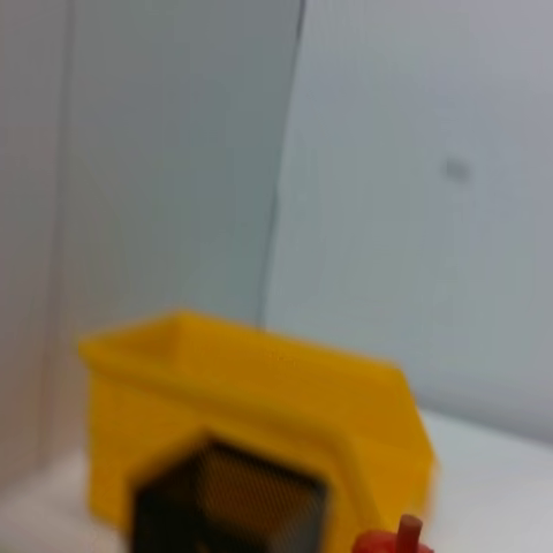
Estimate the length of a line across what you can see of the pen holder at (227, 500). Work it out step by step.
Actual size ≈ 8.8 cm
Opposite edges: (134, 495), (326, 495)
Apparent size = 326 − 134 = 192 px
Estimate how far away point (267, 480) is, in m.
0.35
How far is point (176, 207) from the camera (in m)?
0.64
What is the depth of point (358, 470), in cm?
38.1
